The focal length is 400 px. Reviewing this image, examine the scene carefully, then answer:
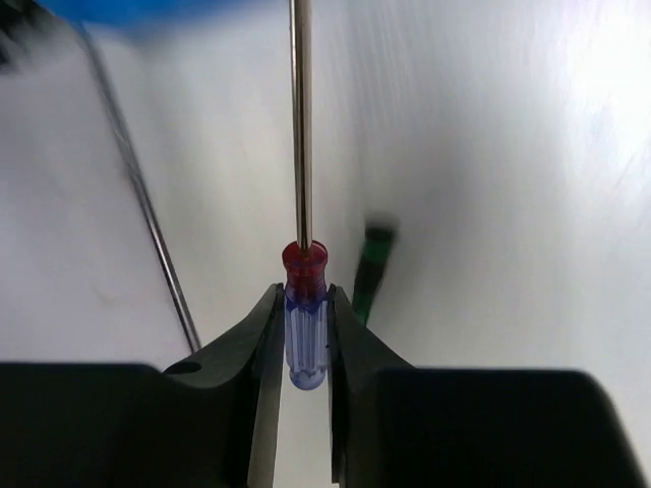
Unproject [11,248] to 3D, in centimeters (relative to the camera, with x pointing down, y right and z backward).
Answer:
(-0.2, -32.6, -40.8)

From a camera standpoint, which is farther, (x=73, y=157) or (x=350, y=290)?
(x=73, y=157)

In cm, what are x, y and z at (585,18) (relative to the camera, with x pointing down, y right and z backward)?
(-10.2, 11.5, -17.4)

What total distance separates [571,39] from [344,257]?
0.526ft

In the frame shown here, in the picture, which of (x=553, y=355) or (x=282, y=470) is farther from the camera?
(x=282, y=470)

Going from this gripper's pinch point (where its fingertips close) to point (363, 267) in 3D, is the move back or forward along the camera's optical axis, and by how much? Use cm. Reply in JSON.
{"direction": "forward", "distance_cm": 9.7}

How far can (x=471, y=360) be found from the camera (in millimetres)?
239

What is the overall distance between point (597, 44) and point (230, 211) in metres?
0.226

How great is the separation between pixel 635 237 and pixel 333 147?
161 millimetres

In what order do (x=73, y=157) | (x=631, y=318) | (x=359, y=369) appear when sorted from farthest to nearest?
(x=73, y=157) → (x=631, y=318) → (x=359, y=369)

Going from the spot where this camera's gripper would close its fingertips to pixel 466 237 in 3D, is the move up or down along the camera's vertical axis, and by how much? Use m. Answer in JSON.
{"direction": "up", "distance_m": 0.024}

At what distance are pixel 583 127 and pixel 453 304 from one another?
0.112m

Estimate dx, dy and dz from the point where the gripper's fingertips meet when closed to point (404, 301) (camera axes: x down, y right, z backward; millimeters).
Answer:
(15, 55, -97)

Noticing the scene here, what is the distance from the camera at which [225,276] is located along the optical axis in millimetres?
300

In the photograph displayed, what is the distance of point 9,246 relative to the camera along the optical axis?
1.340 ft

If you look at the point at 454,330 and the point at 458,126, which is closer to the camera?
the point at 458,126

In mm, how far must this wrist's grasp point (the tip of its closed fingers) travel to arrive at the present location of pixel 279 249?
127

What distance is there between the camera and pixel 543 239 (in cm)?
20.5

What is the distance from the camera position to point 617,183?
0.185 metres

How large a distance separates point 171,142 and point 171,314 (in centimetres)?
14.2

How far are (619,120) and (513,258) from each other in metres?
0.079

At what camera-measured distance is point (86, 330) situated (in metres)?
0.391

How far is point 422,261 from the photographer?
0.234m

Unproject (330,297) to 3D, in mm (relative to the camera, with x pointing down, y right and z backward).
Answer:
(15, 1, -129)

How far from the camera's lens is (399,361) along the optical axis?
0.083 meters

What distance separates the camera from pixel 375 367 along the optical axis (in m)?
0.076

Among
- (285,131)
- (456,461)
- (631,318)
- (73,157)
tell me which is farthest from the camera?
(73,157)
